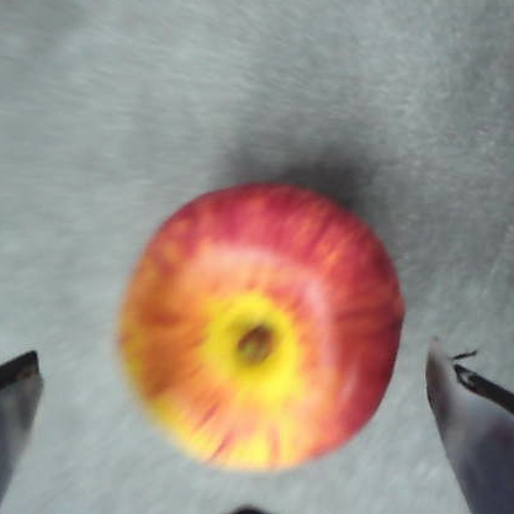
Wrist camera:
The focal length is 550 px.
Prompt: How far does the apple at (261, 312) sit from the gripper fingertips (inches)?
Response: 0.6in

